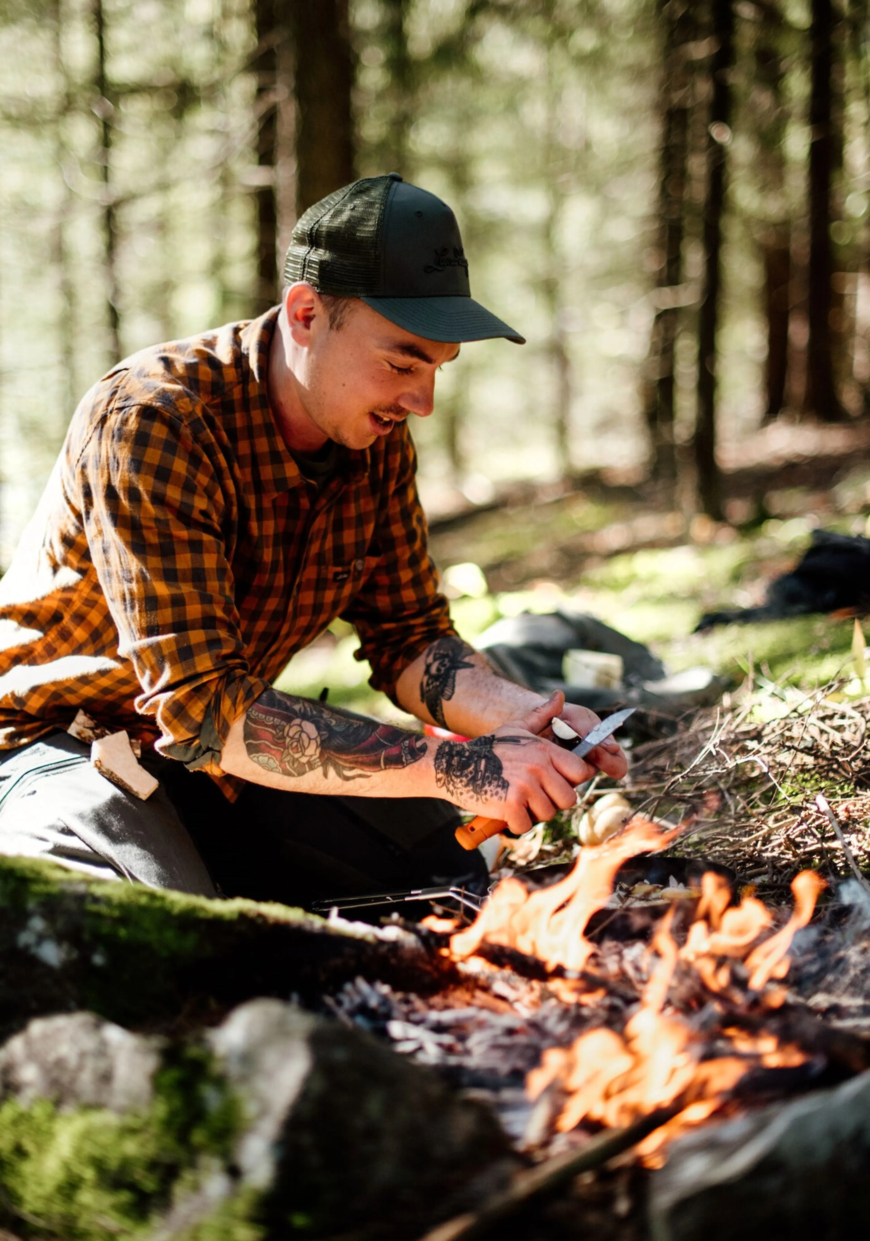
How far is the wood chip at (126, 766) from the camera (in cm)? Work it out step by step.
Endpoints: (104, 736), (144, 800)
Actual size ≈ 20.2 cm
Apparent size = √((144 - 104)² + (800 - 736)²) = 75 px
Focal length ≈ 1000 px
Depth = focal length · actual size / apparent size = 1000 · 20.2 / 75 = 269.3 cm
